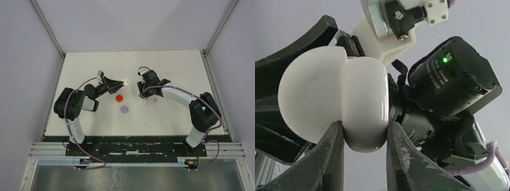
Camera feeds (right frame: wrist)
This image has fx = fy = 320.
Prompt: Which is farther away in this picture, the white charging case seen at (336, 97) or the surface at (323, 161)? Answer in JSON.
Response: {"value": "white charging case seen at (336, 97)"}

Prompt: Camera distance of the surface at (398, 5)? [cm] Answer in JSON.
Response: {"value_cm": 22.0}

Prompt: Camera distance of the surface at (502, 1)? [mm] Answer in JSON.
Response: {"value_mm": 839}

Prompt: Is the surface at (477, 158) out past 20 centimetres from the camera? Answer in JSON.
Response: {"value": true}

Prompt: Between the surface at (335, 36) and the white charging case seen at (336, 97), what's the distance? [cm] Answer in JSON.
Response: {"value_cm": 14.6}

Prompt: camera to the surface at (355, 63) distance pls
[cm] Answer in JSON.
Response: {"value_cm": 13.4}

